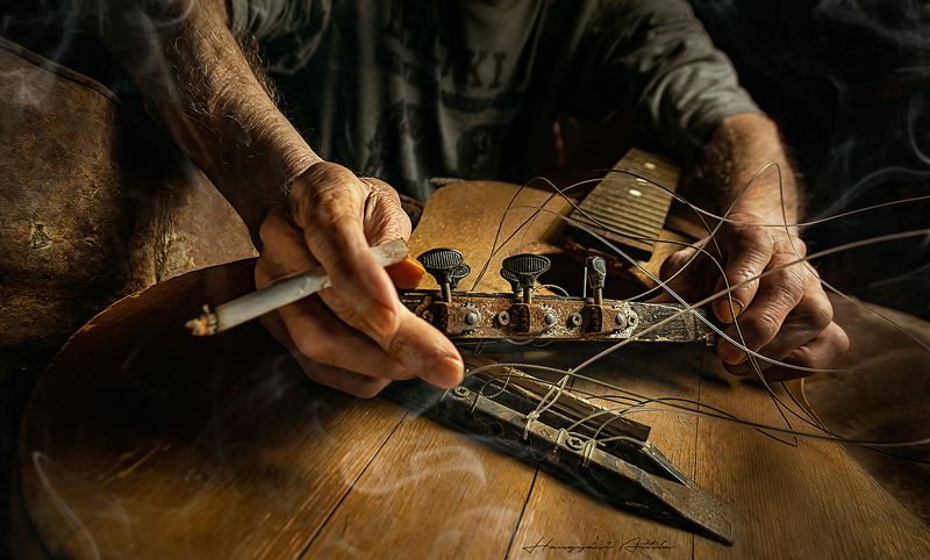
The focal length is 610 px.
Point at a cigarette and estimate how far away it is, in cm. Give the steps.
Pixel: (281, 295)
Endpoints: (188, 328), (405, 246)
Span in the image = √((405 - 188)² + (328 - 246)²) = 232 px
Actual span ≈ 8.0 cm
Depth = focal length · actual span / span in the image = 610 · 8.0 / 232 = 21.0 cm
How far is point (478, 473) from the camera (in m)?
0.259
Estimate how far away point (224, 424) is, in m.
0.256
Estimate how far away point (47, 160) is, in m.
0.313
